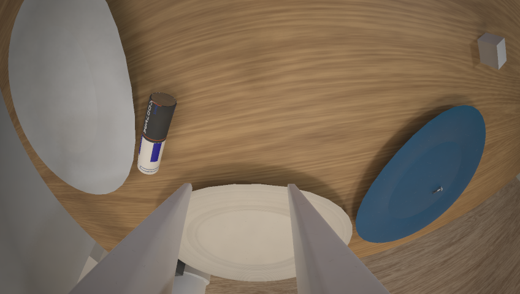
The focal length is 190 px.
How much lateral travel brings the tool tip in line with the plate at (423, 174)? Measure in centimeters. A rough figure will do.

21 centimeters to the right.

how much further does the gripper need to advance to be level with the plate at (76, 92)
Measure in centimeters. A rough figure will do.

Around 6 centimeters.

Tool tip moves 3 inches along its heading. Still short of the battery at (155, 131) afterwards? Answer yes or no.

No.

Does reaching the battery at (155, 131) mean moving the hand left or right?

Left.

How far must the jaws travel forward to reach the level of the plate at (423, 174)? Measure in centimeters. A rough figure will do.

Around 6 centimeters.

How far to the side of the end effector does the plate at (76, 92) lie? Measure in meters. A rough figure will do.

0.16 meters to the left.

